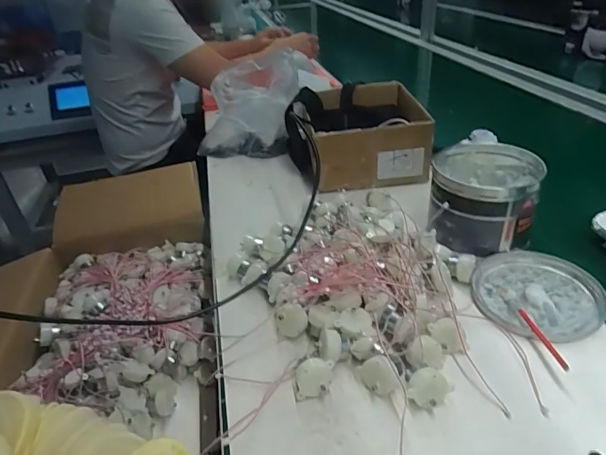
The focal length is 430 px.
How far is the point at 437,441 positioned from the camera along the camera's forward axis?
0.350 m

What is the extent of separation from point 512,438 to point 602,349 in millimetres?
141

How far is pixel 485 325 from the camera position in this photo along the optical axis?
1.414ft

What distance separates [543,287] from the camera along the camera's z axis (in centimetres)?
47.9

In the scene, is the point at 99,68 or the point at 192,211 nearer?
the point at 192,211

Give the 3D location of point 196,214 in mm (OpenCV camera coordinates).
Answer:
(-189, -23, 765)

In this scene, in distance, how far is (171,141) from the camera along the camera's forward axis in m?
1.208

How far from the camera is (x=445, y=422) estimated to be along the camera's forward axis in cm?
36.3

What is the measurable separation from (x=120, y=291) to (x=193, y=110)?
979 mm

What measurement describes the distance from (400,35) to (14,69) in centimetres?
141.1

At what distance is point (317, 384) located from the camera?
0.381m

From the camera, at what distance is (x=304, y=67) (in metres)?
0.827

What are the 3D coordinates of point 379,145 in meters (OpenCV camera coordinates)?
(0.115, -0.124, 0.648)

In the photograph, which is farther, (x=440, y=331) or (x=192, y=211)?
(x=192, y=211)

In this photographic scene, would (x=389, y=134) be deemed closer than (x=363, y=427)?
No

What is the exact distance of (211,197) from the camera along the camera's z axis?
2.358 feet

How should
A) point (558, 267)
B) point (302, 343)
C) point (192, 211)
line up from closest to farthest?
1. point (302, 343)
2. point (558, 267)
3. point (192, 211)

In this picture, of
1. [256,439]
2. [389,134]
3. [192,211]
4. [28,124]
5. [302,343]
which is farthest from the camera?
[28,124]

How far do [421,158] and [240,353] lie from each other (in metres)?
0.413

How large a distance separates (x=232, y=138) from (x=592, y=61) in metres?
1.092

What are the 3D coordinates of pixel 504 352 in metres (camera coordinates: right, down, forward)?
(0.191, 0.119, 0.408)

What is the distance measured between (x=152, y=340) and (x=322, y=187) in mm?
337

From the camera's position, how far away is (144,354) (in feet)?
1.876
